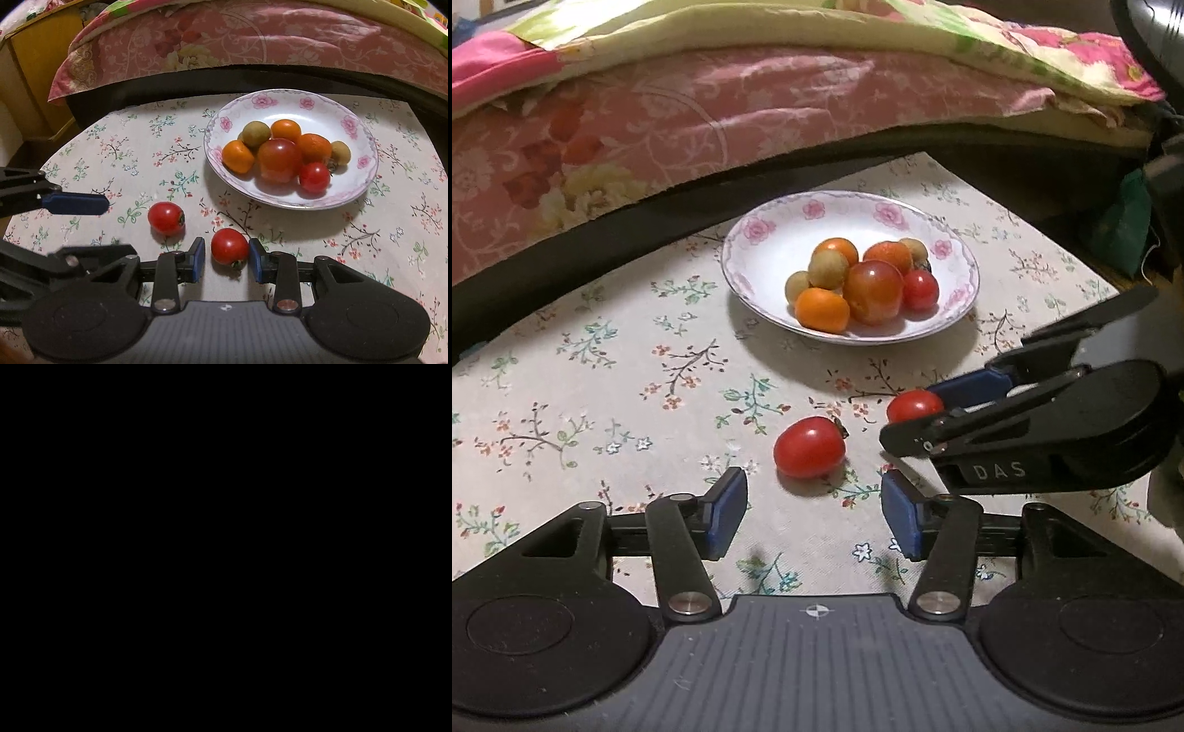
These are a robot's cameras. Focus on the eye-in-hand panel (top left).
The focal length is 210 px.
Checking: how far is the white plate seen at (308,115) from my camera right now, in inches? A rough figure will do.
9 in
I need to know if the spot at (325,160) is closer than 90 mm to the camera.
no
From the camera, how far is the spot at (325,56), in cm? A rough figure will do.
21 cm
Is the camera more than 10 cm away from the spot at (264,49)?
yes
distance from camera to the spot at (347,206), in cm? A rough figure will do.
18 cm
